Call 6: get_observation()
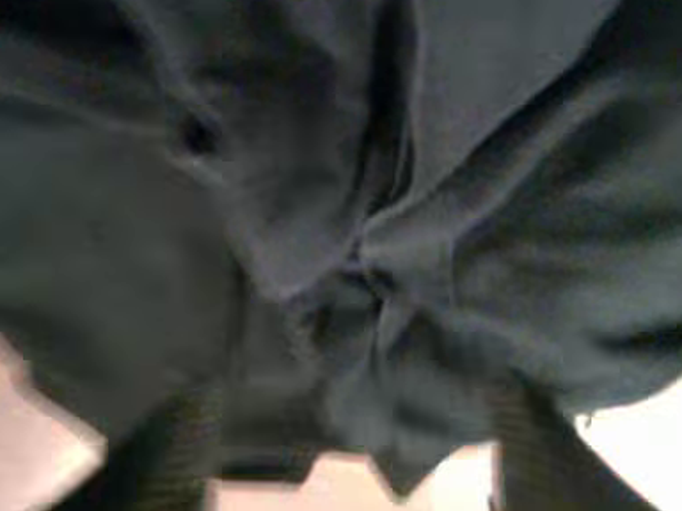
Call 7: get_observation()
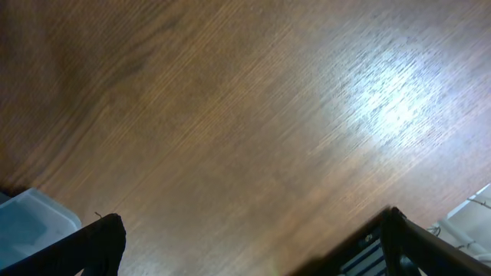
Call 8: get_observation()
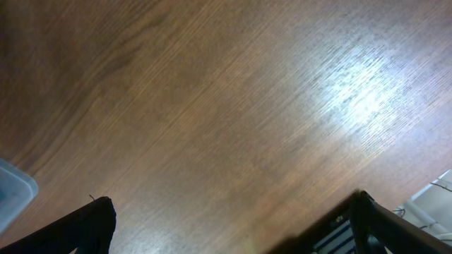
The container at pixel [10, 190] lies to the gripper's left.
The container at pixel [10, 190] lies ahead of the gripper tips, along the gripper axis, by 137 mm.
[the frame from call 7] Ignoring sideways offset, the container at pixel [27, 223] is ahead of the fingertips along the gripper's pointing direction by 135 mm.
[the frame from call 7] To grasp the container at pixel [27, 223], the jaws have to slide left.
